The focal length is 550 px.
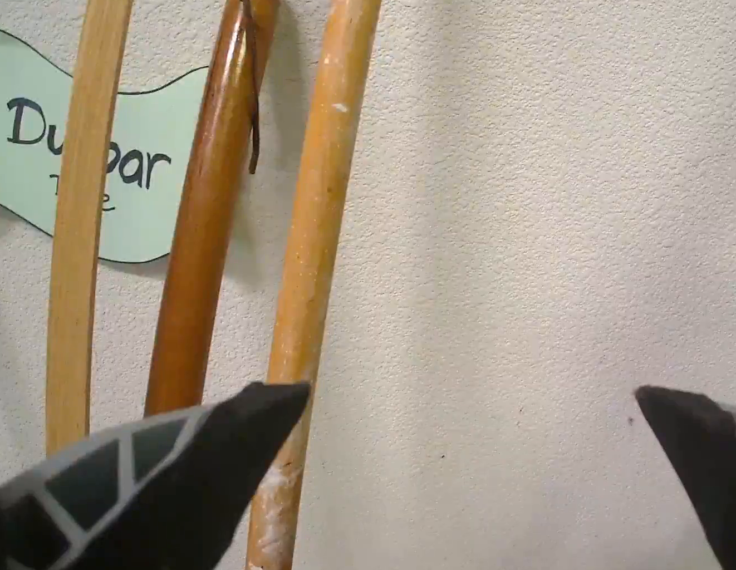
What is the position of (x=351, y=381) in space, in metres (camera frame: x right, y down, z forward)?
(-0.016, 0.083, 0.471)

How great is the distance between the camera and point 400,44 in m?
0.35

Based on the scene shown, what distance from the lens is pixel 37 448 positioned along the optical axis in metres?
0.54

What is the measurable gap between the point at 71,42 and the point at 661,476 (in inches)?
24.83

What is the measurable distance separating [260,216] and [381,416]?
20.4cm

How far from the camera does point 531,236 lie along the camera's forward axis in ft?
1.31

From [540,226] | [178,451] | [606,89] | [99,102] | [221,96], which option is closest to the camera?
[178,451]

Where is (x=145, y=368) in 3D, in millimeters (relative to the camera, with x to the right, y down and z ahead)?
(-190, 71, 481)

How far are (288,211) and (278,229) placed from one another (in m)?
0.02

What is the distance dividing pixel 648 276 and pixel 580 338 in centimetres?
7.6

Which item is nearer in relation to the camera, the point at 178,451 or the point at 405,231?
the point at 178,451

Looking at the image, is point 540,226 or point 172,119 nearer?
point 172,119

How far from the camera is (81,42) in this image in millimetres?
257

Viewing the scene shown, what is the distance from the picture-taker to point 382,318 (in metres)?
0.44

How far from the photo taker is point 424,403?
477 mm

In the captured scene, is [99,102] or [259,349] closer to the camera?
[99,102]

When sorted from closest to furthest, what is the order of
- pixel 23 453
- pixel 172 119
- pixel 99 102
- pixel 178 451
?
pixel 178 451 < pixel 99 102 < pixel 172 119 < pixel 23 453

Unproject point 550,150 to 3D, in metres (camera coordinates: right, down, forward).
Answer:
(0.129, -0.097, 0.370)

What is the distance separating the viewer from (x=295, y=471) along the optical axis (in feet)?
0.90

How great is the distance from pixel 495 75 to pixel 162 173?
239mm

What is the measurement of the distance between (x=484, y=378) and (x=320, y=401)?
0.14m

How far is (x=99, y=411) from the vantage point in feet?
1.67

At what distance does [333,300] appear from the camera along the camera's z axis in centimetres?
43.8
